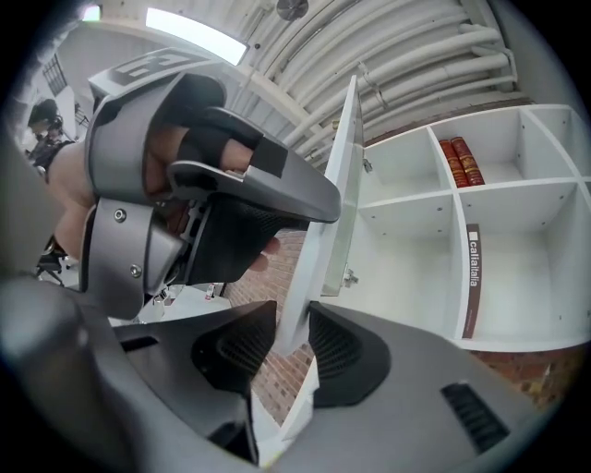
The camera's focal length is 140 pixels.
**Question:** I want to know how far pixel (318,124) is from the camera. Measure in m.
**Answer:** 1.287 m

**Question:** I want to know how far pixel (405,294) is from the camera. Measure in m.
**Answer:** 0.368 m

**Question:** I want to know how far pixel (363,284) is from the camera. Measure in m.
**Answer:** 0.402 m

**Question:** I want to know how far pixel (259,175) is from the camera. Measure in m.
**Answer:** 0.075 m

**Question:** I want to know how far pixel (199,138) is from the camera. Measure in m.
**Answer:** 0.061 m

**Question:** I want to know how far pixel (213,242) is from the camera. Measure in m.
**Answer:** 0.107 m

